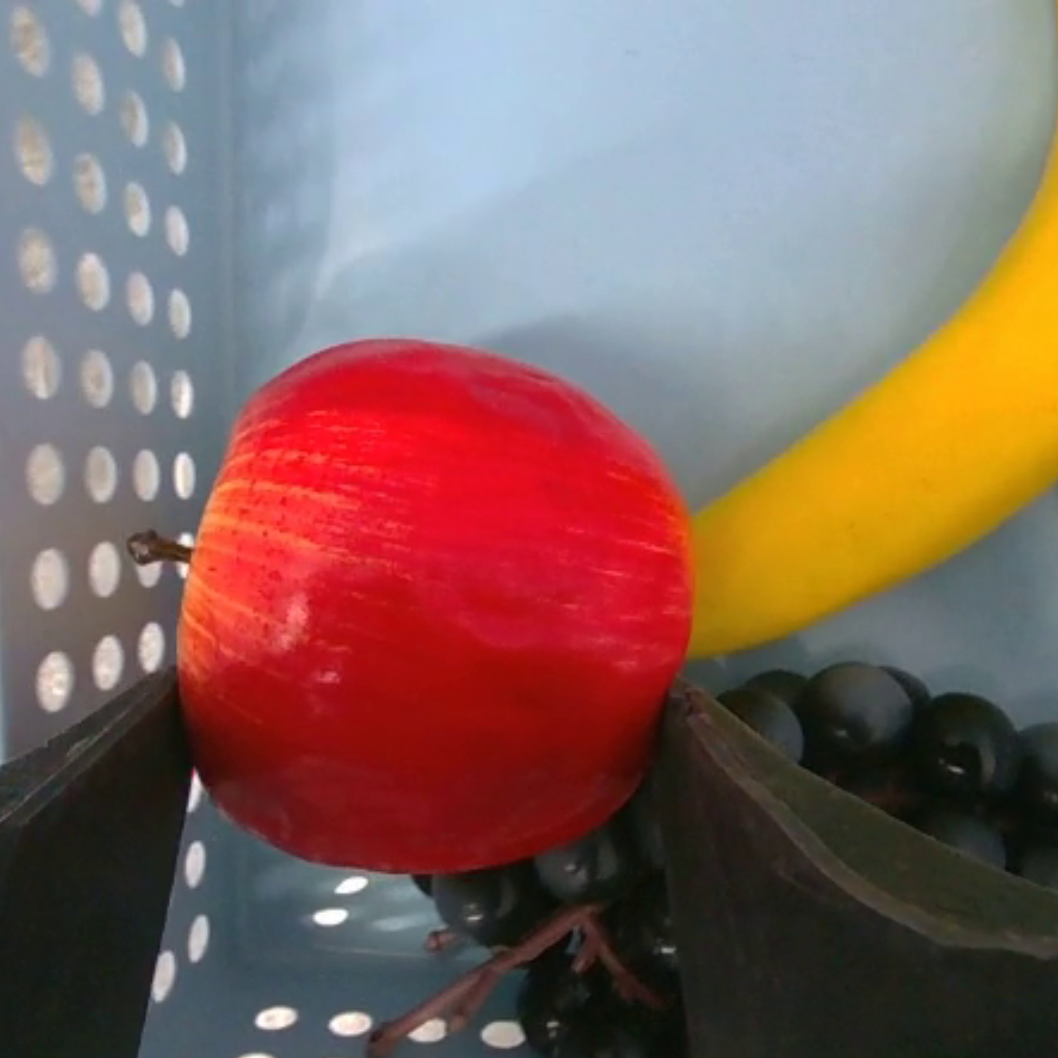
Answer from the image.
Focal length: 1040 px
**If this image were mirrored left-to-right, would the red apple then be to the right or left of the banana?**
right

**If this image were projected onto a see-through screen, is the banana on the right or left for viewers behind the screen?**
left

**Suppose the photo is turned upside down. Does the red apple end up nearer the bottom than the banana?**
no

